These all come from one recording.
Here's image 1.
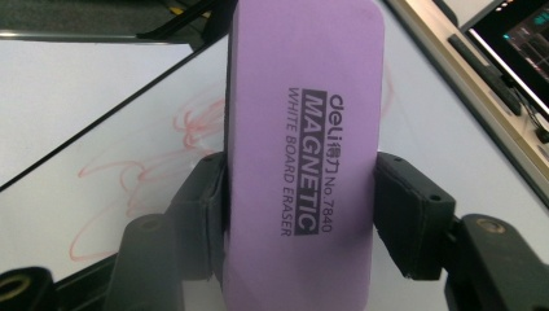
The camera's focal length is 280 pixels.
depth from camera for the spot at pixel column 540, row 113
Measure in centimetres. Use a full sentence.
The distance between the lens and the spot at pixel column 540, row 113 is 145.0 cm.
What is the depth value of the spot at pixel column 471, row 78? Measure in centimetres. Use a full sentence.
The spot at pixel column 471, row 78 sits 115.0 cm from the camera.
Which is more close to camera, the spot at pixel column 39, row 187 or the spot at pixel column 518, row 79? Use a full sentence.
For the spot at pixel column 39, row 187 versus the spot at pixel column 518, row 79, closer to the camera is the spot at pixel column 39, row 187.
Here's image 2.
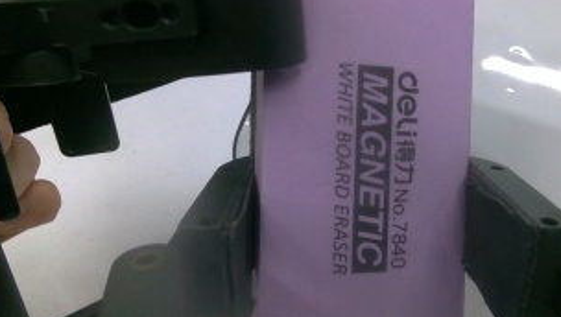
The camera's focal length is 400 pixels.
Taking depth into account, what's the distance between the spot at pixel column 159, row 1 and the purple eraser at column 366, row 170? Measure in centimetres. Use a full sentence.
The spot at pixel column 159, row 1 and the purple eraser at column 366, row 170 sit about 4.7 cm from each other.
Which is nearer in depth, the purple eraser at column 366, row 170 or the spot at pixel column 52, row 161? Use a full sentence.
Comparing the purple eraser at column 366, row 170 and the spot at pixel column 52, row 161, the smaller distance from the camera belongs to the purple eraser at column 366, row 170.
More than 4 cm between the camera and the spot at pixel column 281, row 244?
Yes
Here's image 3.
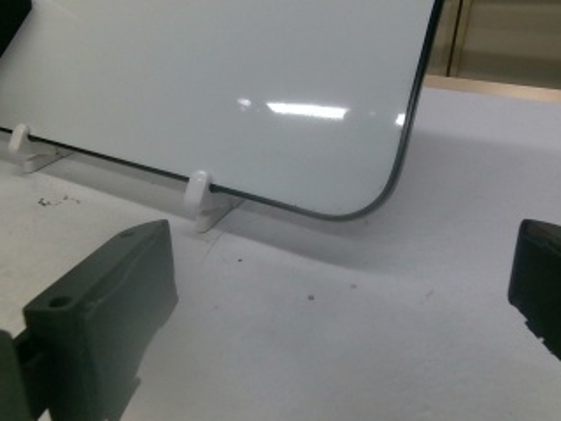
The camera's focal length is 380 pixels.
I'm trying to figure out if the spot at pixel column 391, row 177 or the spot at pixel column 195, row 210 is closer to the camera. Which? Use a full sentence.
Of the spot at pixel column 391, row 177 and the spot at pixel column 195, row 210, nearest the camera position is the spot at pixel column 391, row 177.
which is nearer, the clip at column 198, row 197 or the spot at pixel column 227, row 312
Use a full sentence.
In the depth comparison of the clip at column 198, row 197 and the spot at pixel column 227, row 312, the closer one is the spot at pixel column 227, row 312.
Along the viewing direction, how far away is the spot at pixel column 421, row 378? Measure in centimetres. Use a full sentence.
Along the camera's viewing axis, the spot at pixel column 421, row 378 is 14.6 cm out.
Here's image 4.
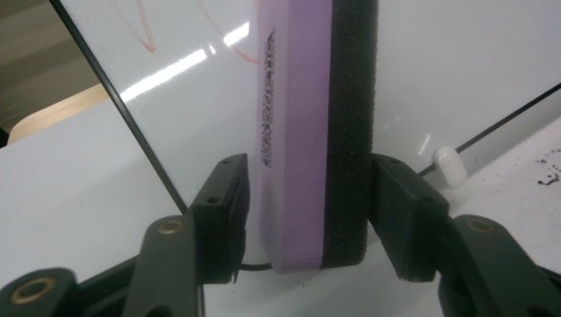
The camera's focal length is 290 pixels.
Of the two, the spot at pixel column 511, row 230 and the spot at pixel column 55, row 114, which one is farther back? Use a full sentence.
Between the spot at pixel column 511, row 230 and the spot at pixel column 55, row 114, the greater distance from the camera belongs to the spot at pixel column 55, row 114.
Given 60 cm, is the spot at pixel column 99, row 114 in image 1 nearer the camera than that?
Yes
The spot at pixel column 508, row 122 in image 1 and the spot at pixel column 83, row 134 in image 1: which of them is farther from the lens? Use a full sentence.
Ranking the spot at pixel column 508, row 122 in image 1 and the spot at pixel column 83, row 134 in image 1 by depth, the farther comes out as the spot at pixel column 508, row 122 in image 1.
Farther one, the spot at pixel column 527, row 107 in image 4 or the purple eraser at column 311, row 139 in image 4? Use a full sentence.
Of the pair the spot at pixel column 527, row 107 in image 4 and the purple eraser at column 311, row 139 in image 4, the one farther out is the spot at pixel column 527, row 107 in image 4.
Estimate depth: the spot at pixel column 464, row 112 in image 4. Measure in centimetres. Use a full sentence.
Looking through the camera, the spot at pixel column 464, row 112 in image 4 is about 15.0 cm away.
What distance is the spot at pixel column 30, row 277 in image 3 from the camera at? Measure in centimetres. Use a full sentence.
The picture puts the spot at pixel column 30, row 277 in image 3 at a depth of 21.1 cm.
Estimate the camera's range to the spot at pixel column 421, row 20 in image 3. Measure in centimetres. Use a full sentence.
Judging by eye, the spot at pixel column 421, row 20 in image 3 is 17.5 cm from the camera.
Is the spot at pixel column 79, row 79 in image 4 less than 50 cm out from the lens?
No
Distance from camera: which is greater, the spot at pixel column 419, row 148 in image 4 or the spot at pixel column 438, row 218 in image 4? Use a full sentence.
Between the spot at pixel column 419, row 148 in image 4 and the spot at pixel column 438, row 218 in image 4, the one lying at greater depth is the spot at pixel column 419, row 148 in image 4.
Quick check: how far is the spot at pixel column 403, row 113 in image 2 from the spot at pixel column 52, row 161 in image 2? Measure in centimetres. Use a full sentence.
The distance from the spot at pixel column 403, row 113 in image 2 to the spot at pixel column 52, row 161 in image 2 is 34.9 cm.
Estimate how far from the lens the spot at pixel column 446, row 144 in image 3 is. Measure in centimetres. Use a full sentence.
From where the picture was taken, the spot at pixel column 446, row 144 in image 3 is about 28.3 cm away.
